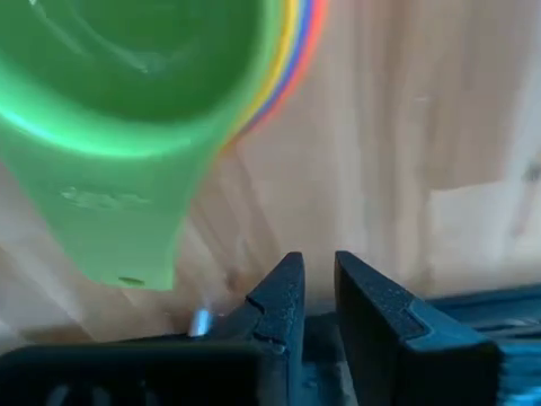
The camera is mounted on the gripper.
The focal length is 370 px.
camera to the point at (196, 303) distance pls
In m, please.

The depth is 0.229 metres.

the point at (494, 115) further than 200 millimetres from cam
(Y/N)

N

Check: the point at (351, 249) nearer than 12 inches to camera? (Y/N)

Y

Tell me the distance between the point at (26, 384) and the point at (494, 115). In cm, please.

Roughly 16.9 centimetres in a straight line.

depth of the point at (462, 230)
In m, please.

About 0.189 metres.

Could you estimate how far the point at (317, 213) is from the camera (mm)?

181 millimetres or so.

